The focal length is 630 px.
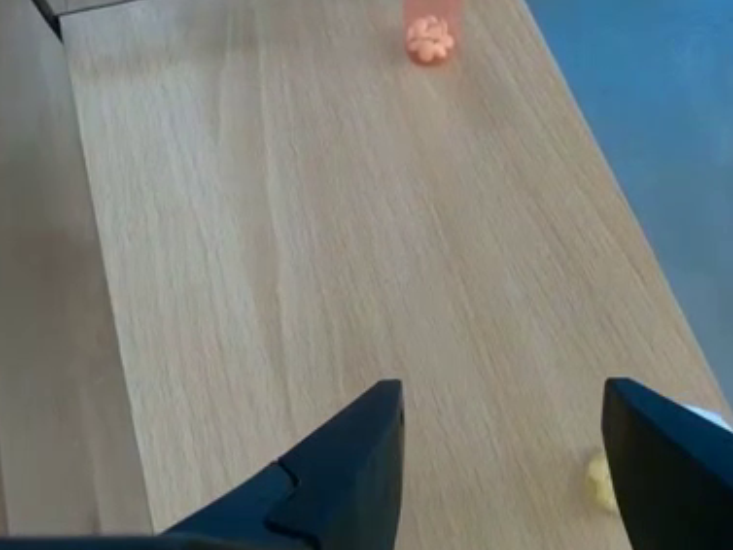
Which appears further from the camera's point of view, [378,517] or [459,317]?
[459,317]

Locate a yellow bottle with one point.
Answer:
(601, 481)

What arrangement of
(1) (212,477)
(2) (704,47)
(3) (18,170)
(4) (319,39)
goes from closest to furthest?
1. (1) (212,477)
2. (4) (319,39)
3. (3) (18,170)
4. (2) (704,47)

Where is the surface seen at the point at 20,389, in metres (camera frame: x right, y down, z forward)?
(-0.191, 0.064, 0.377)

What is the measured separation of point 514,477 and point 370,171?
0.128 m

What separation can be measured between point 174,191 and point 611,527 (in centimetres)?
19.9

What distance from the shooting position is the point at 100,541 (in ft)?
0.125

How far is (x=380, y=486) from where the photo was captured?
82mm

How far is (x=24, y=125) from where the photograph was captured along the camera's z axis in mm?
448

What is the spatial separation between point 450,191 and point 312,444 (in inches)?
7.11

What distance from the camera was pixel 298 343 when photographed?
0.227m

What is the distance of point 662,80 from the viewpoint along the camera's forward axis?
151.0 centimetres

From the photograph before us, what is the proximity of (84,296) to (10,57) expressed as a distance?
0.193 m

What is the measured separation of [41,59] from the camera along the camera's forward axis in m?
0.469

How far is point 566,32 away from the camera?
5.183 ft

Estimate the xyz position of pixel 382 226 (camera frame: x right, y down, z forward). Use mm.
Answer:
(7, -18, 243)

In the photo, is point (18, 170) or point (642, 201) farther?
point (642, 201)

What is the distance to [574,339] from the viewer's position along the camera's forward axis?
221 millimetres
